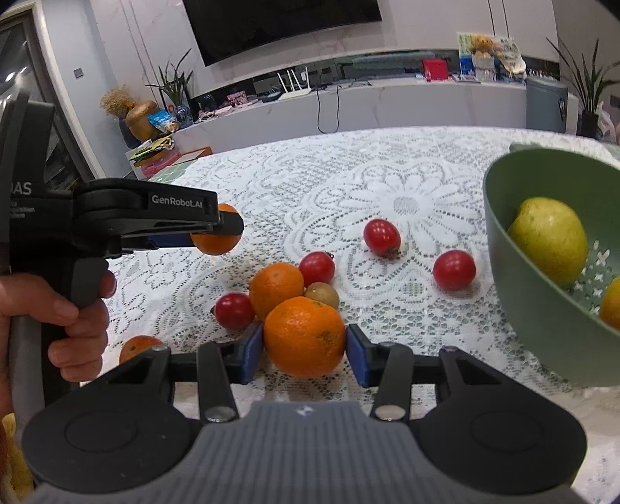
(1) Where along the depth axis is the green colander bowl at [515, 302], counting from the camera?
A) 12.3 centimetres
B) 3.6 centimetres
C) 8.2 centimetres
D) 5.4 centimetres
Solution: A
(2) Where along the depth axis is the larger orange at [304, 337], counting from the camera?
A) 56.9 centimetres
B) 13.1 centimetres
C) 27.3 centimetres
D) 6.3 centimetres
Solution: B
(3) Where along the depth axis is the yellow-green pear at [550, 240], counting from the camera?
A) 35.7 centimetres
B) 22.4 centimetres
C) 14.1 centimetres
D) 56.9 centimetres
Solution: C
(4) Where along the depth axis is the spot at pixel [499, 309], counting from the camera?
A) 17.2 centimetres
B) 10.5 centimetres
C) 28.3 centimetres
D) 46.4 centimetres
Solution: A
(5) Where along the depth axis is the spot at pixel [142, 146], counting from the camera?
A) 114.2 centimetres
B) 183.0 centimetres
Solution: B
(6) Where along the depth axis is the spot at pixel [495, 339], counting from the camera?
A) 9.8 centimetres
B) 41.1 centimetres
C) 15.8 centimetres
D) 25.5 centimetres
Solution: C
